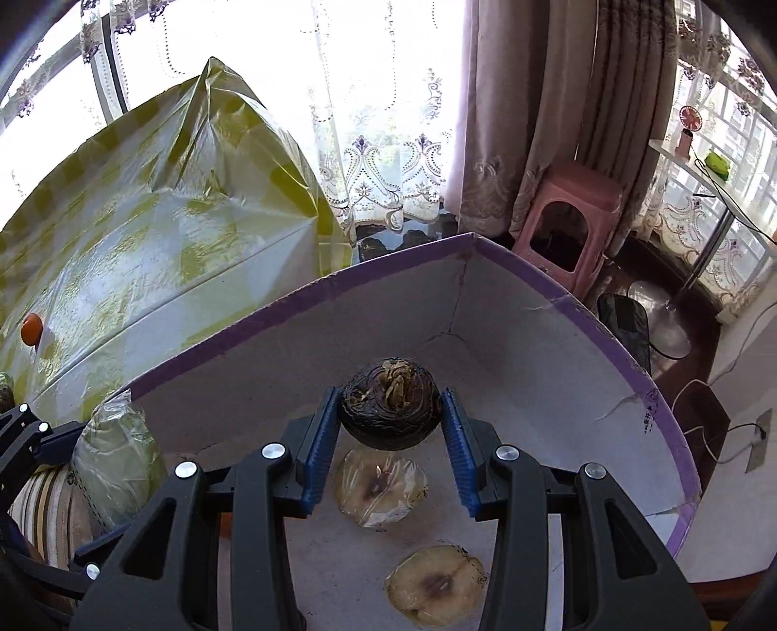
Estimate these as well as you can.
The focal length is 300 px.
Would a ruler show the dark round fruit as wider than 9.7 centimetres?
no
How far off is the dark round fruit from whoever took this picture?
10.7 centimetres
